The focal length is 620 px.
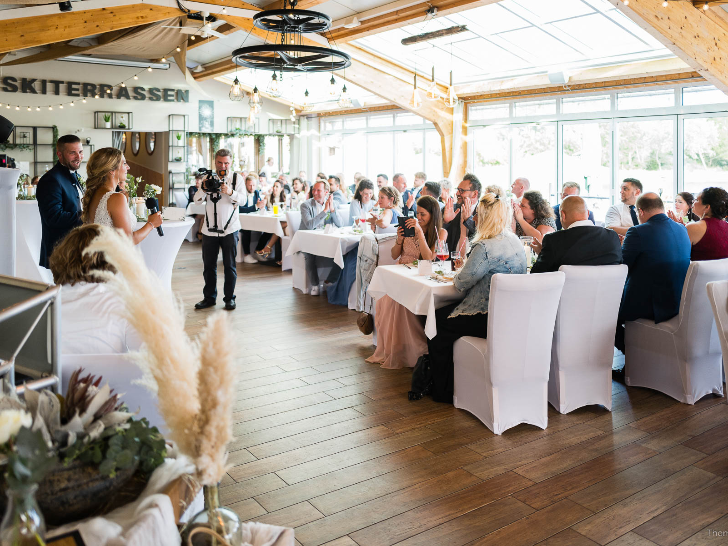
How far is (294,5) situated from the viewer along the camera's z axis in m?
6.33

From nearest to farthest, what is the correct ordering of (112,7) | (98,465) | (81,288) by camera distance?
(98,465) → (81,288) → (112,7)

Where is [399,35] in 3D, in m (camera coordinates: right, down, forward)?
(0.62, -4.19, 10.96)

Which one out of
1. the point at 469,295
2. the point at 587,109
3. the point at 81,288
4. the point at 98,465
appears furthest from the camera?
the point at 587,109

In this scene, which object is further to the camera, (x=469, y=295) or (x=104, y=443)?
(x=469, y=295)

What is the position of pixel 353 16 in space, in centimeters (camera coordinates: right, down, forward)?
(-17, -404, 978)

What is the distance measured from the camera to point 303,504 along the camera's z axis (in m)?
2.70

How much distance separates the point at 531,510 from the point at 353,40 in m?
9.50

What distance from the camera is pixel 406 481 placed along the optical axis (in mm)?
2910

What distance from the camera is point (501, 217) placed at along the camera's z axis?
3.75m

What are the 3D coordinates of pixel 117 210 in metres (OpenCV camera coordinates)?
(-1.50, -0.38, 3.79)

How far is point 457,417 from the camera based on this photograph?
3702 millimetres

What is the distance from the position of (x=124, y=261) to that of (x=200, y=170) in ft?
32.9

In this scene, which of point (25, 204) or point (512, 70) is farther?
point (512, 70)

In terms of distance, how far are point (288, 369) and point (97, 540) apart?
11.7 feet

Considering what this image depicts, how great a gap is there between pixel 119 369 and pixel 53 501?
47.3 inches

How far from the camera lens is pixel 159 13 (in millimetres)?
9216

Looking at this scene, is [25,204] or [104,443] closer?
[104,443]

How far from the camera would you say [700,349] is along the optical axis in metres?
3.81

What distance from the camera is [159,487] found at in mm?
1203

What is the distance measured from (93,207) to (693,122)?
29.2 feet

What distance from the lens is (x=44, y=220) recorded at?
4212mm

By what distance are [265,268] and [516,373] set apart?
6.64m
